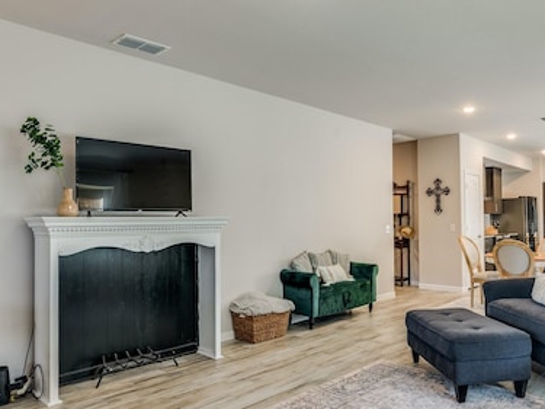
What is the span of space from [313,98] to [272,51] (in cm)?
159

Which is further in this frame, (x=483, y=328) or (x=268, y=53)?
(x=268, y=53)

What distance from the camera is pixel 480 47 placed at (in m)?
3.76

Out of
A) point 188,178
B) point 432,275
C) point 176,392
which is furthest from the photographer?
point 432,275

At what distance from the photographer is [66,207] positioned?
3650mm

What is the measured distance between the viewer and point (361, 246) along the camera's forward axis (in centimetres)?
667

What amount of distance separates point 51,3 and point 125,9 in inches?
19.0

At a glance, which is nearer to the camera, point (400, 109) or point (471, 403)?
point (471, 403)

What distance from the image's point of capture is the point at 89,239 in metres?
3.66

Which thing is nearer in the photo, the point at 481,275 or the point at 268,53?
the point at 268,53

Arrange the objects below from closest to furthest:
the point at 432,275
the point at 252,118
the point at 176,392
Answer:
the point at 176,392
the point at 252,118
the point at 432,275

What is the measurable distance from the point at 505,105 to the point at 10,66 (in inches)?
216

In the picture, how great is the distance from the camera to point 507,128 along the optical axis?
284 inches

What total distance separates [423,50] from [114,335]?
3.74 metres

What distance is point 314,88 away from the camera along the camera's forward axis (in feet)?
16.9

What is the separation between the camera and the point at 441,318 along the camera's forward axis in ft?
11.6

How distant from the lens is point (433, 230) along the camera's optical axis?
7.87 meters

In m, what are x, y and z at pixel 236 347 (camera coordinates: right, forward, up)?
(-0.36, 4.70, -1.50)

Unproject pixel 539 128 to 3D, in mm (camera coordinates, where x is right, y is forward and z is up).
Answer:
(4654, 7193, 1319)

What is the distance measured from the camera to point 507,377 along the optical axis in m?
2.92

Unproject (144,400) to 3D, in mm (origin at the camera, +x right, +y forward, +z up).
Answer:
(-918, 3378, -1445)

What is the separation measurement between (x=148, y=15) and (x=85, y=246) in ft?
5.94

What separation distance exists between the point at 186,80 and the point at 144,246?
1824mm
